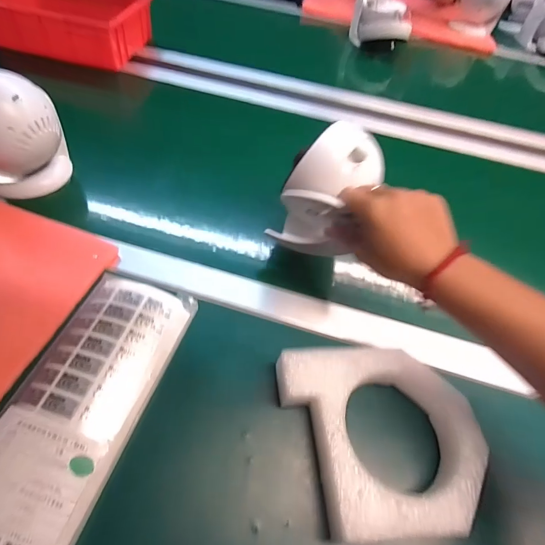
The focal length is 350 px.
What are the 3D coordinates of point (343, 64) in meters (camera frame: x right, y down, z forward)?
(0.190, -0.568, 0.957)

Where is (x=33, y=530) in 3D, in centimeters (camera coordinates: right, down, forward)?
(-16.9, 18.2, 23.6)

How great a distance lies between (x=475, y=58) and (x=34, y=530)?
4.441 ft

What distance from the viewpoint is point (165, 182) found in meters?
0.711

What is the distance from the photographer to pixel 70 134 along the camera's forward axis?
563mm

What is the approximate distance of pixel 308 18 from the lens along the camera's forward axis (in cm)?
98.0

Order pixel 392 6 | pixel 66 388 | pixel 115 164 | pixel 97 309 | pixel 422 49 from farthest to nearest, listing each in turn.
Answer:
pixel 422 49
pixel 392 6
pixel 115 164
pixel 97 309
pixel 66 388

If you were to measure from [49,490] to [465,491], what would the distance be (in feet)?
1.047

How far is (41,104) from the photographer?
40.6 centimetres

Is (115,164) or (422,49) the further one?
(422,49)

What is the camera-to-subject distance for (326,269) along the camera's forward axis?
0.493 meters

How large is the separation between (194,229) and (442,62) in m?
0.896

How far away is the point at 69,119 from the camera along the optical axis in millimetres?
562

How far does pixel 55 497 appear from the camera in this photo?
24.9 centimetres

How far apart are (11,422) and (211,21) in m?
1.262

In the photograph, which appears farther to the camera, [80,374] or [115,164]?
[115,164]

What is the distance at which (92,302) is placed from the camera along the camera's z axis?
354 millimetres

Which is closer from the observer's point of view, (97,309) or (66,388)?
(66,388)

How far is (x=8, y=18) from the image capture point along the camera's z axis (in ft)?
1.967

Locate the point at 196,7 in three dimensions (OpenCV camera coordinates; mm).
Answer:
(-243, -844, 1076)

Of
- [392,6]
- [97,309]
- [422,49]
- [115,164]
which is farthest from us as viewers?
[422,49]

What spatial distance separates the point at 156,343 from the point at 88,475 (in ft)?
0.389

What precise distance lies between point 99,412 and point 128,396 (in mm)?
27
